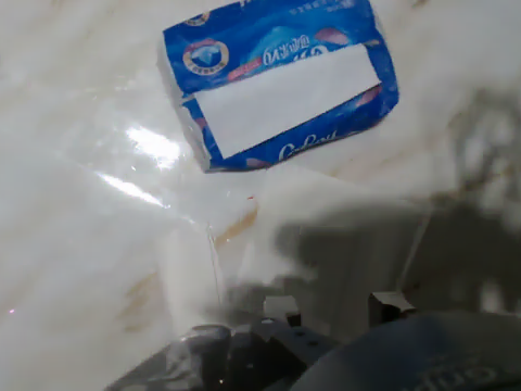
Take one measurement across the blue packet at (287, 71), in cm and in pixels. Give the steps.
Actual size ≈ 15.0 cm
Edges: (177, 110), (382, 38)
Apparent size = √((382 − 177)² + (110 − 38)²) = 217 px
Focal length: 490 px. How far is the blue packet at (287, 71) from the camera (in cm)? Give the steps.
Distance from the camera = focal length × actual size / apparent size = 490 × 15.0 / 217 = 33.9 cm
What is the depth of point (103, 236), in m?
0.366
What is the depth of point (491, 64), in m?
0.398
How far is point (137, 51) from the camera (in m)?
0.369
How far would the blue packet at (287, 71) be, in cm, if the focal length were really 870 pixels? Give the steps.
Distance from the camera = focal length × actual size / apparent size = 870 × 15.0 / 217 = 60.1 cm
